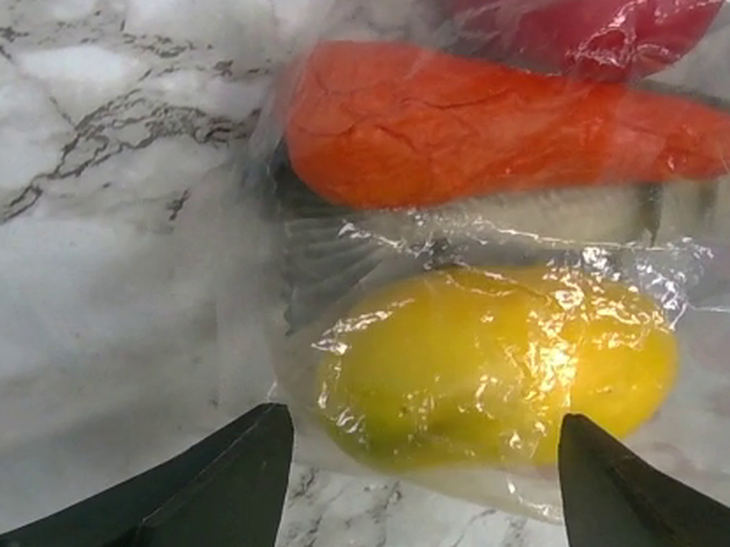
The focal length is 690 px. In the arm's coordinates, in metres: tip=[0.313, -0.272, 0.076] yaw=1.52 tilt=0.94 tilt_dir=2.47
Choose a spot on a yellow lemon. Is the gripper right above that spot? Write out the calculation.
Yellow lemon: pixel (456, 366)
Going straight down, the gripper lands at: (398, 423)
Offset right in the picture: about 0.014 m
Offset up in the picture: about 0.011 m
Picture right, in the arm's axes = (cos(yaw), sin(yaw)) = (cos(1.52), sin(1.52)) = (0.051, 0.999)
Picture up, in the arm's axes = (-sin(yaw), cos(yaw)) = (-0.999, 0.051)
Move = offset right * picture right + offset up * picture up = 0.014 * (0.051, 0.999) + 0.011 * (-0.999, 0.051) = (-0.010, 0.015) m
New position = tip + move = (0.313, -0.272) + (-0.010, 0.015) = (0.303, -0.257) m
Distance to move = sqrt((-0.010)^2 + 0.015^2) = 0.018 m
Lined up (within 0.02 m)? 0.018 < 0.02, so yes
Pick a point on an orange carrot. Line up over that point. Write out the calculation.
Orange carrot: pixel (394, 123)
Going straight down, the gripper lands at: (398, 423)
Offset right in the picture: about 0.006 m
Offset up in the picture: about 0.066 m
Picture right, in the arm's axes = (cos(yaw), sin(yaw)) = (cos(1.52), sin(1.52)) = (0.051, 0.999)
Picture up, in the arm's axes = (-sin(yaw), cos(yaw)) = (-0.999, 0.051)
Move = offset right * picture right + offset up * picture up = 0.006 * (0.051, 0.999) + 0.066 * (-0.999, 0.051) = (-0.066, 0.009) m
New position = tip + move = (0.313, -0.272) + (-0.066, 0.009) = (0.247, -0.263) m
Distance to move = sqrt((-0.066)^2 + 0.009^2) = 0.067 m
Lined up already (within 0.02 m)? 0.067 >= 0.02, so no
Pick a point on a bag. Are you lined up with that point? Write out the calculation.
Bag: pixel (554, 164)
Going straight down, the gripper lands at: (398, 423)
Offset right in the picture: about 0.051 m
Offset up in the picture: about 0.060 m
Picture right, in the arm's axes = (cos(yaw), sin(yaw)) = (cos(1.52), sin(1.52)) = (0.051, 0.999)
Picture up, in the arm's axes = (-sin(yaw), cos(yaw)) = (-0.999, 0.051)
Move = offset right * picture right + offset up * picture up = 0.051 * (0.051, 0.999) + 0.060 * (-0.999, 0.051) = (-0.057, 0.054) m
New position = tip + move = (0.313, -0.272) + (-0.057, 0.054) = (0.256, -0.218) m
Distance to move = sqrt((-0.057)^2 + 0.054^2) = 0.079 m
Lined up (within 0.02 m)? 0.079 >= 0.02, so no
